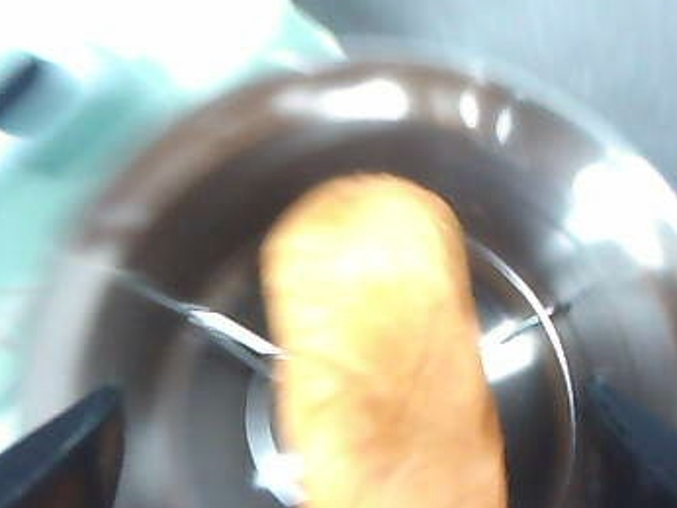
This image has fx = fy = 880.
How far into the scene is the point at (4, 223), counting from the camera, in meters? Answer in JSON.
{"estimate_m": 0.239}
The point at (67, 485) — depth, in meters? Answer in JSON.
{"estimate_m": 0.102}
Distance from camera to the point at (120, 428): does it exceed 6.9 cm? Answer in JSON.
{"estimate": true}
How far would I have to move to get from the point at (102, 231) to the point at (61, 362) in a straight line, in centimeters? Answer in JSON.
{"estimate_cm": 2.9}
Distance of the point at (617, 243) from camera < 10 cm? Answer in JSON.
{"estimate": false}
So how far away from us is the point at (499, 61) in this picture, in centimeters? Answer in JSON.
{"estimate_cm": 34.9}
